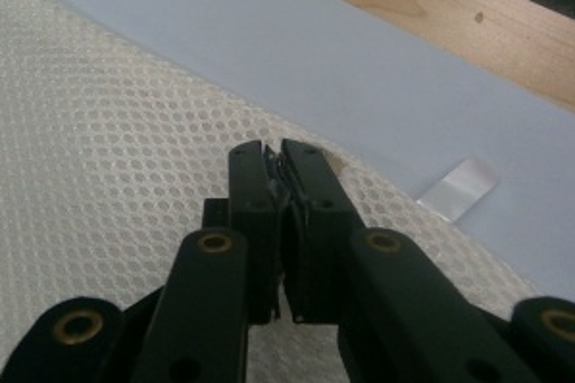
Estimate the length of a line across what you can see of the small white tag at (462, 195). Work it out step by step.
Physical size ~ 1.2 cm
Edge pixels: (445, 175), (472, 207)
Apparent size = sqrt((472 - 445)**2 + (207 - 175)**2) = 42 px
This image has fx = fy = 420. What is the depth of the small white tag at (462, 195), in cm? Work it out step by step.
Depth = focal length * physical size / apparent size = 420 * 1.2 / 42 = 12.0 cm
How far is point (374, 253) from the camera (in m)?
0.07
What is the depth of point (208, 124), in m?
0.12
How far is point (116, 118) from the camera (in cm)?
12.9
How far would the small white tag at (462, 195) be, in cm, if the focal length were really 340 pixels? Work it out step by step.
Depth = focal length * physical size / apparent size = 340 * 1.2 / 42 = 9.7 cm
